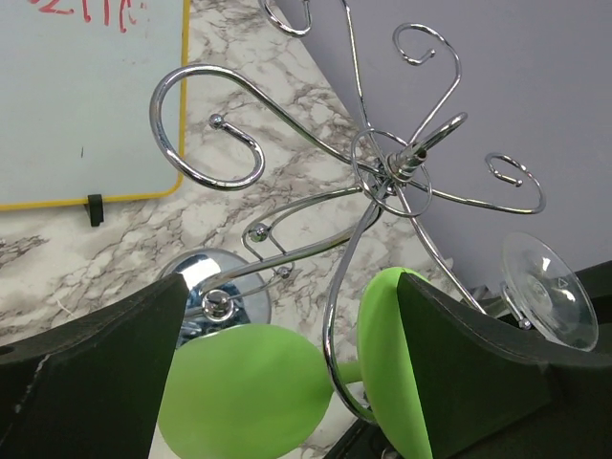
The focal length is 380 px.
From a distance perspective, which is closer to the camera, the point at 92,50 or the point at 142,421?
the point at 142,421

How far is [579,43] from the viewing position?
49.0cm

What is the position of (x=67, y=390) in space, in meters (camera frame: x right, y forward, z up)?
(-0.050, 0.076, -0.032)

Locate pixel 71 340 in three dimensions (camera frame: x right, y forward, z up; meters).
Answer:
(-0.053, 0.082, -0.024)

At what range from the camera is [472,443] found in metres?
0.084

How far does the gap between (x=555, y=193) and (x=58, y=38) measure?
26.19 inches

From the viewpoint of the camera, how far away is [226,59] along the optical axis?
626 millimetres

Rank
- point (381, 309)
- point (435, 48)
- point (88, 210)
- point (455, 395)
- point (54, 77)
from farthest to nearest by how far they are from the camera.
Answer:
point (435, 48), point (88, 210), point (54, 77), point (381, 309), point (455, 395)

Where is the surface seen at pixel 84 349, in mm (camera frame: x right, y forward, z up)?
(-49, 81, -25)

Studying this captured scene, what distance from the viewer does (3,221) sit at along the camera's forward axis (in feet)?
1.235

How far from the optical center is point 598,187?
21.21 inches

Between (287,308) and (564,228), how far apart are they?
459 mm

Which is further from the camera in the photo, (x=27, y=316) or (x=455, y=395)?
(x=27, y=316)

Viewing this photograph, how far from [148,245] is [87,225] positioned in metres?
0.068

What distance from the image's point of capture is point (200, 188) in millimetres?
507

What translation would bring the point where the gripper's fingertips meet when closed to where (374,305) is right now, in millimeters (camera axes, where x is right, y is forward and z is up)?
(33, 2, -10)

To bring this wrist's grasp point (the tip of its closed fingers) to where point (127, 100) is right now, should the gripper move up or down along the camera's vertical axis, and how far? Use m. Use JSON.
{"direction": "up", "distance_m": 0.153}

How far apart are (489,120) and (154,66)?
0.507 metres

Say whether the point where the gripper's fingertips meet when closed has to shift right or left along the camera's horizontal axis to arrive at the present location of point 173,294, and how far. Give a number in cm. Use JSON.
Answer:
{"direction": "left", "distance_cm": 4.2}

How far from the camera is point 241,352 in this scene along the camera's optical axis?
212mm

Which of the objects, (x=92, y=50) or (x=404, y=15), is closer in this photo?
(x=92, y=50)

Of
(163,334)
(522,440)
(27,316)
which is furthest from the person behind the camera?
(27,316)

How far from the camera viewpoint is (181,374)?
0.719 ft

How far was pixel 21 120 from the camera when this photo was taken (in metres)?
0.334

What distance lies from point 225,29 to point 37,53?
0.403 metres

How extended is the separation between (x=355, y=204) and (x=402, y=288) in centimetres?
51.2

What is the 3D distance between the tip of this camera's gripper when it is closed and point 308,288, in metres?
0.391
